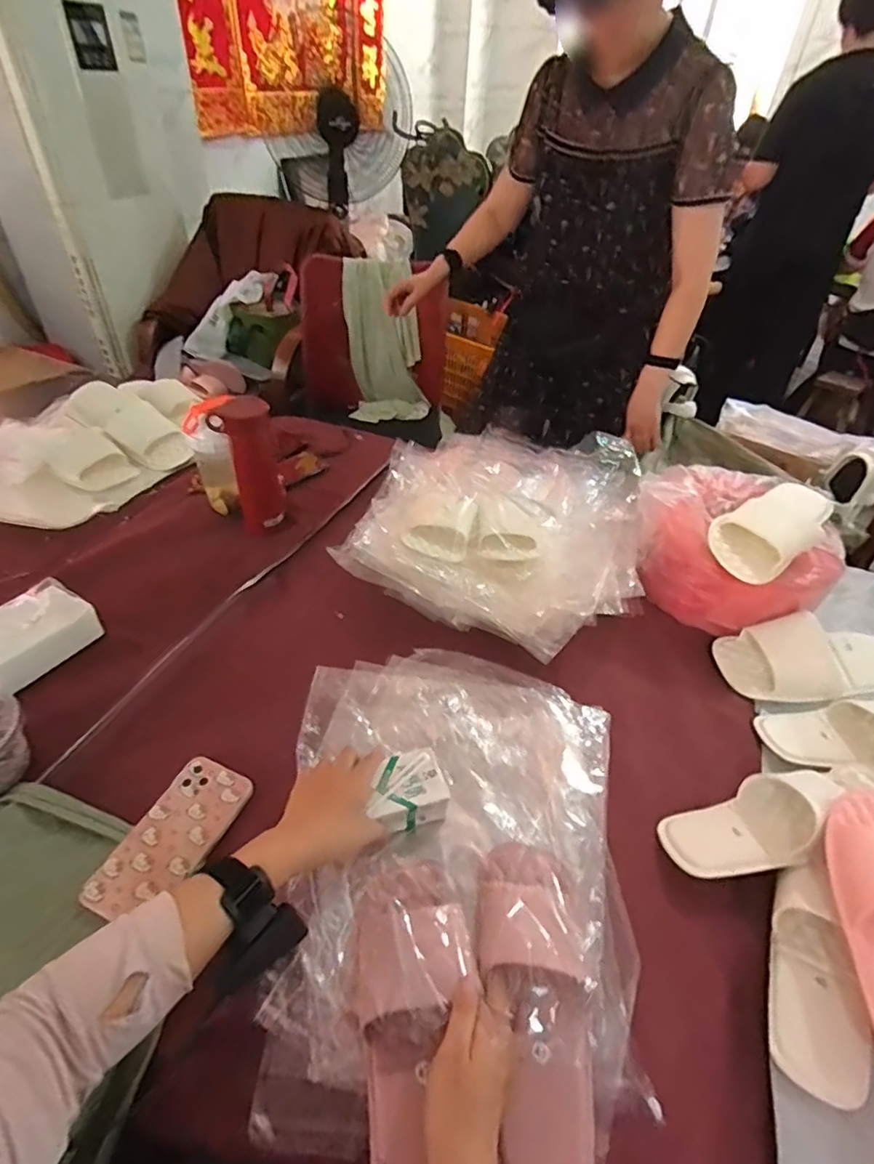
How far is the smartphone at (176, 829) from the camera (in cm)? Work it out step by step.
Opposite edges: (232, 770), (104, 919)
True size across the view ≈ 19.6 cm
Apparent size = √((232 - 104)² + (919 - 770)²) = 196 px
Focal length ≈ 560 px
Distance = focal length × true size / apparent size = 560 × 19.6 / 196 = 56.0 cm
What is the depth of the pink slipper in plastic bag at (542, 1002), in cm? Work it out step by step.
Opposite edges: (516, 843), (557, 1163)
True size across the view ≈ 26.7 cm
Apparent size = √((557 - 516)² + (1163 - 843)²) = 323 px
Distance = focal length × true size / apparent size = 560 × 26.7 / 323 = 46.3 cm
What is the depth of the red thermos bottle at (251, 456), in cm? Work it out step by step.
Opposite edges: (239, 395), (271, 529)
True size across the view ≈ 21.5 cm
Apparent size = √((271 - 239)² + (529 - 395)²) = 138 px
Distance = focal length × true size / apparent size = 560 × 21.5 / 138 = 87.2 cm
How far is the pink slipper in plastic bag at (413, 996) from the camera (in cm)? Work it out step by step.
Opposite edges: (413, 865), (413, 1163)
True size across the view ≈ 23.7 cm
Apparent size = 1163 - 865 = 298 px
Distance = focal length × true size / apparent size = 560 × 23.7 / 298 = 44.5 cm
